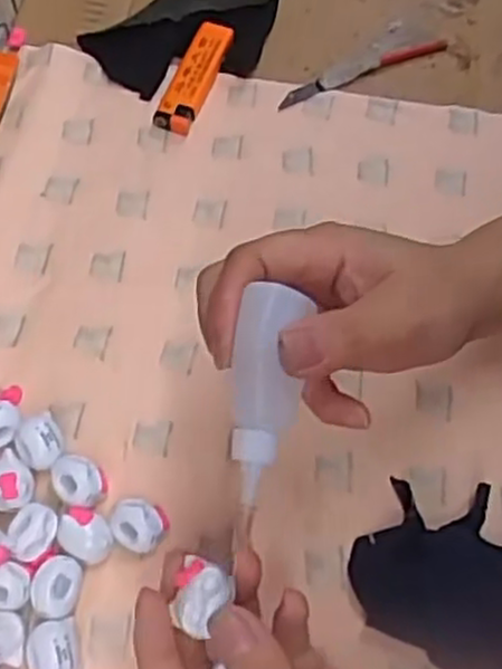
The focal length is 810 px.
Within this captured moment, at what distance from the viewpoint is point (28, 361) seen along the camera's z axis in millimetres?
416

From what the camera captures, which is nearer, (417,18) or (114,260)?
(114,260)

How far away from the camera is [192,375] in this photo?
41.3cm

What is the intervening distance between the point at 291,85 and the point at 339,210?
0.303 ft

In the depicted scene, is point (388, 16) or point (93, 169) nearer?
point (93, 169)

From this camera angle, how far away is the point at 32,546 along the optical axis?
0.364 m

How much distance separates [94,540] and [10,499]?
0.138 feet

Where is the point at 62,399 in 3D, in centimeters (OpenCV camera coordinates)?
(-9.4, 3.2, 40.7)

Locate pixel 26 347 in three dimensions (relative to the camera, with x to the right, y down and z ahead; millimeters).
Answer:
(-116, 7, 420)

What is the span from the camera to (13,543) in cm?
35.8

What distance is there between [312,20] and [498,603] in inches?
13.93

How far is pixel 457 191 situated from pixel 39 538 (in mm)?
293

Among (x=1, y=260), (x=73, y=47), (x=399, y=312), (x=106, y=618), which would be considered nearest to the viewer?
(x=399, y=312)

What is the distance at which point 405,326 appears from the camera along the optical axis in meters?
0.295

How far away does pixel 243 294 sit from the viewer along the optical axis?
11.39 inches

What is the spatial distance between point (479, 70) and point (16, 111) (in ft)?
0.937

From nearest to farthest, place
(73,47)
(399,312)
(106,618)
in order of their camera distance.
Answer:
1. (399,312)
2. (106,618)
3. (73,47)

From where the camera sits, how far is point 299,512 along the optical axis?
1.269 ft

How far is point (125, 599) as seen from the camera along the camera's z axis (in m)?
0.376

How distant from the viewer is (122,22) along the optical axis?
1.614 ft

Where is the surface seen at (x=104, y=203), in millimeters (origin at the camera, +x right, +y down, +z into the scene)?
(-83, -74, 456)

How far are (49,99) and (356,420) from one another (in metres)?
0.285

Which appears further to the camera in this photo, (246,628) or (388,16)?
(388,16)
